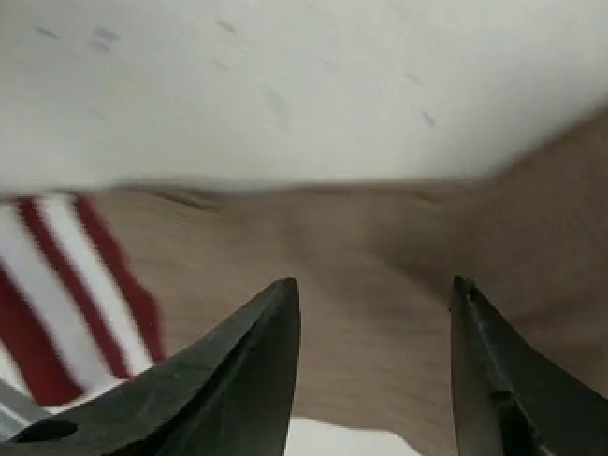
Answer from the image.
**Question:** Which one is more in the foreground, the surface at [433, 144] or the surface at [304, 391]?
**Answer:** surface at [433, 144]

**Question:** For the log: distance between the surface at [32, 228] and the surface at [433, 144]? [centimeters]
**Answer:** 12.2

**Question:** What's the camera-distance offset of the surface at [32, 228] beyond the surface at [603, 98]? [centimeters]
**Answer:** 8.8

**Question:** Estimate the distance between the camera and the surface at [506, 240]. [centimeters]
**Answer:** 15.3

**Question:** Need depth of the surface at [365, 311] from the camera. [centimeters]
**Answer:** 18.0

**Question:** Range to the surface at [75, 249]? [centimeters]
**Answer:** 21.3

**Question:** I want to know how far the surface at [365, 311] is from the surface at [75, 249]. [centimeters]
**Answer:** 8.6

